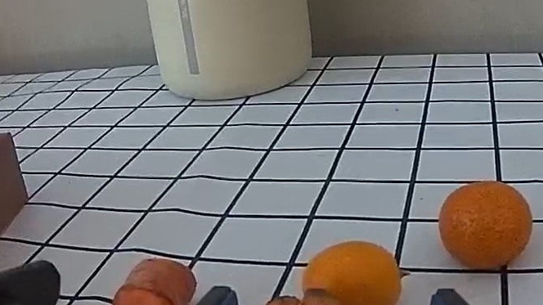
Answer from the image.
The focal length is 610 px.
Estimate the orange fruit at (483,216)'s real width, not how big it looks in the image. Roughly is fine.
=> Roughly 4 cm.
